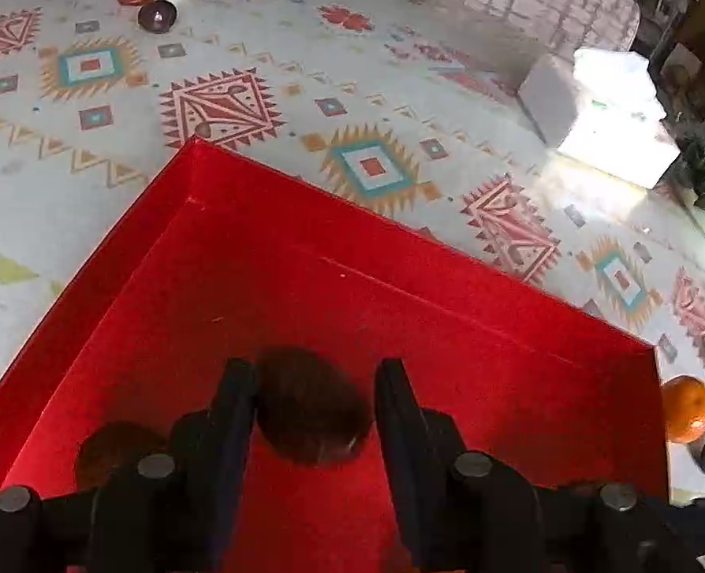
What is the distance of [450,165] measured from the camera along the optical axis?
0.294 m

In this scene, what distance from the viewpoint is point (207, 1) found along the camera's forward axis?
1.095 feet

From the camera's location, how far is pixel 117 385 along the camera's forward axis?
0.476 ft

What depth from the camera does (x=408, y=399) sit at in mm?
101

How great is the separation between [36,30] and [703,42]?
157.23 inches

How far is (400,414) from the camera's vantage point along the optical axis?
0.096 m

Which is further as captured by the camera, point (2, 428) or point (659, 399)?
point (659, 399)

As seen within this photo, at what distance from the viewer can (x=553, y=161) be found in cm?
35.3

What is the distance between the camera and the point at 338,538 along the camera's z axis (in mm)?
142

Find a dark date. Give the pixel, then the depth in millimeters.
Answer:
(311, 413), 113 millimeters

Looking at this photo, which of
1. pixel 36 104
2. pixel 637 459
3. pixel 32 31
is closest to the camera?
pixel 637 459

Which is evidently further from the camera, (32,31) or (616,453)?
(32,31)

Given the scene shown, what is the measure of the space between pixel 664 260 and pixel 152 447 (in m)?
0.377

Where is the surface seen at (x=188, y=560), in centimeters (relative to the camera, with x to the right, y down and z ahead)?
(-2.5, 4.5, 6.6)

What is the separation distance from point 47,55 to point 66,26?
0.044 meters

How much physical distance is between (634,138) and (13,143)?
1.441 ft

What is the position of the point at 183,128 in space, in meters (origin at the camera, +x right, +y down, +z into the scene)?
(-0.088, -0.082, 0.234)

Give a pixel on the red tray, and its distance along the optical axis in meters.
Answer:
(397, 283), 0.207 meters

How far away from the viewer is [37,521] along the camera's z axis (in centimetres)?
6.1
